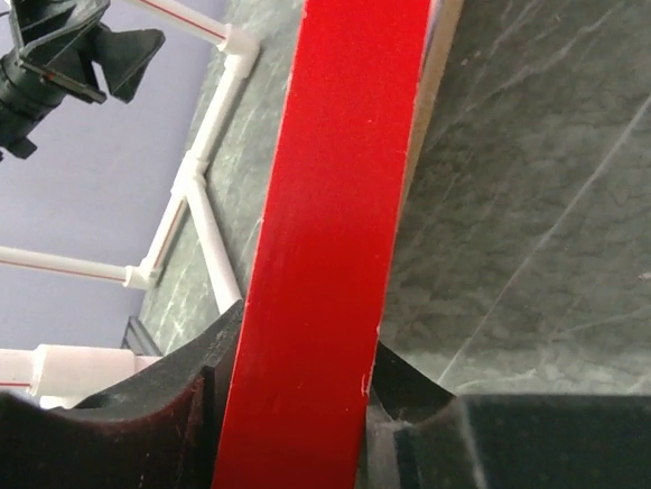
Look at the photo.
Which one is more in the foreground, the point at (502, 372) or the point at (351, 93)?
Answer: the point at (351, 93)
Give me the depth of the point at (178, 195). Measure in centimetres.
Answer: 66.5 cm
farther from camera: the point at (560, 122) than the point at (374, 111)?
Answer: yes
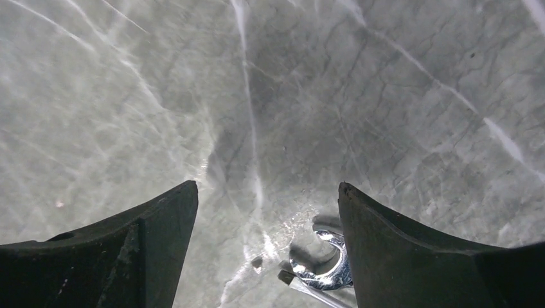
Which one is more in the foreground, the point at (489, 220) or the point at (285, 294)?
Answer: the point at (489, 220)
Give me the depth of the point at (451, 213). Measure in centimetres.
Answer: 15.9 cm
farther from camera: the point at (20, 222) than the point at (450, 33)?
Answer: yes
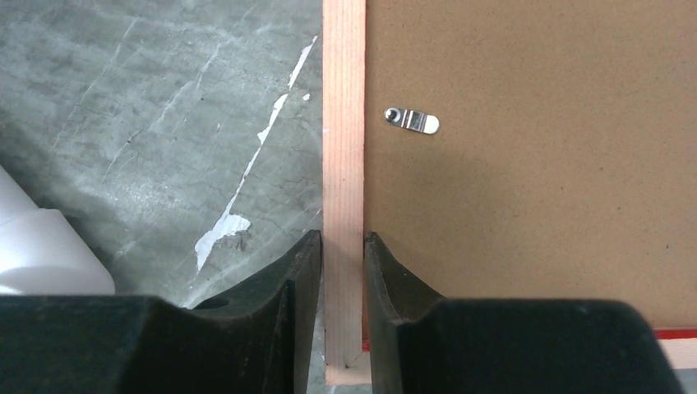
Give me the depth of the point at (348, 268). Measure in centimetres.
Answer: 14.4 cm
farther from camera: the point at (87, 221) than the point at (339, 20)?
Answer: yes
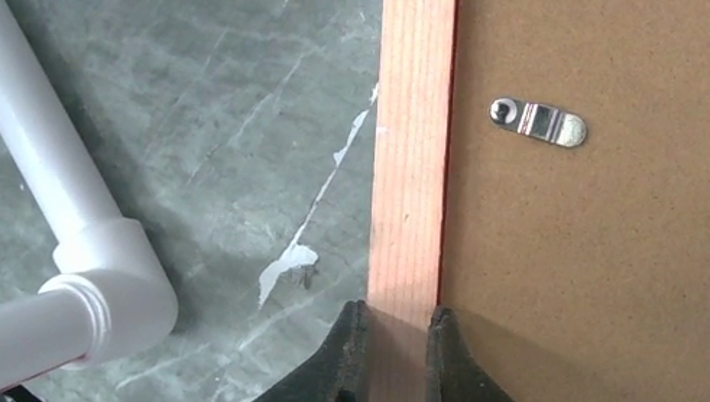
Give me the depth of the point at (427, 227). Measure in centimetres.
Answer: 14.1 cm
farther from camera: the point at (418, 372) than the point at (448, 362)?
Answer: yes
